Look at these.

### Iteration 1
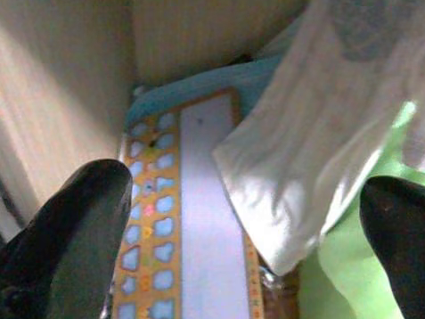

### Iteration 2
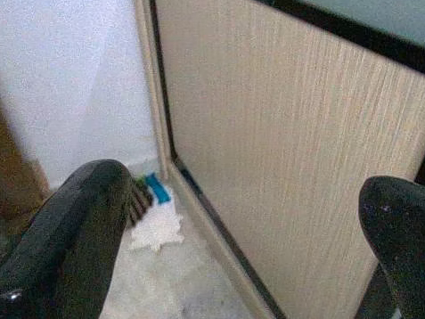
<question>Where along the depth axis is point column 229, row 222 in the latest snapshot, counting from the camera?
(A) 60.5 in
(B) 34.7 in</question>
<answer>B</answer>
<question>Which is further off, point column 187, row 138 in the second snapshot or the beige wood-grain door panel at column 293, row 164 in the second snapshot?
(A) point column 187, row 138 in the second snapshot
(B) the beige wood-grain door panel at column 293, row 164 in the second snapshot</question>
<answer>A</answer>
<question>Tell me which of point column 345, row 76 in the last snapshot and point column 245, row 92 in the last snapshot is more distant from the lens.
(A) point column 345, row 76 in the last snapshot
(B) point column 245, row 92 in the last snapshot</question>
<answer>B</answer>
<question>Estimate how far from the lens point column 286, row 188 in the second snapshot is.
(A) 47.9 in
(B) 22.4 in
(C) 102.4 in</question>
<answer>B</answer>
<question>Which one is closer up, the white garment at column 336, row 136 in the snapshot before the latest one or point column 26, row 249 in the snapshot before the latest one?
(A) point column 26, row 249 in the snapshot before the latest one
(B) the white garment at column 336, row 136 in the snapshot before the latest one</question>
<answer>A</answer>
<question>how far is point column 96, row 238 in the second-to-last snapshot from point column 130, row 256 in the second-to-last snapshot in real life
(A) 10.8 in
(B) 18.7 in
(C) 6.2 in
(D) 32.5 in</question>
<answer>B</answer>
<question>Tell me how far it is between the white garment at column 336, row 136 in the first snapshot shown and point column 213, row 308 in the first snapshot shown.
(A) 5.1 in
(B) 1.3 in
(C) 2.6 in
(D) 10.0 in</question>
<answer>D</answer>
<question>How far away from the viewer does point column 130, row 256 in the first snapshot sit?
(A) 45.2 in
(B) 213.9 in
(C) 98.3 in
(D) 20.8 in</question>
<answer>D</answer>
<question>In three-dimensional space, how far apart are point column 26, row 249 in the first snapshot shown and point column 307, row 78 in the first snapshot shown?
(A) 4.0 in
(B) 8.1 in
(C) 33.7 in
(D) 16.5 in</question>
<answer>D</answer>
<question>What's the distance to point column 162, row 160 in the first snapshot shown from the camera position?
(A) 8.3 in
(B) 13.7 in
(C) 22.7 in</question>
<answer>C</answer>
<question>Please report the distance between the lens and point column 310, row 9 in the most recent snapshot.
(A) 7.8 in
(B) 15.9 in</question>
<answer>B</answer>
